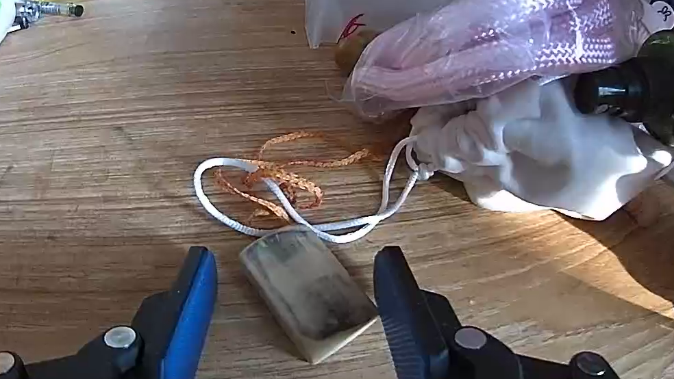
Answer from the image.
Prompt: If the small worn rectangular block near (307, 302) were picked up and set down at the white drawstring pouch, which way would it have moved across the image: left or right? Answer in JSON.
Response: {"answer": "right"}

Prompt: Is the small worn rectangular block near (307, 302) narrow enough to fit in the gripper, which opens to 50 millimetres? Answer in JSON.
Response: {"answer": true}

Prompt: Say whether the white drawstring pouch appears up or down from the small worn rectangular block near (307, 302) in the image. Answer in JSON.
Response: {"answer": "up"}

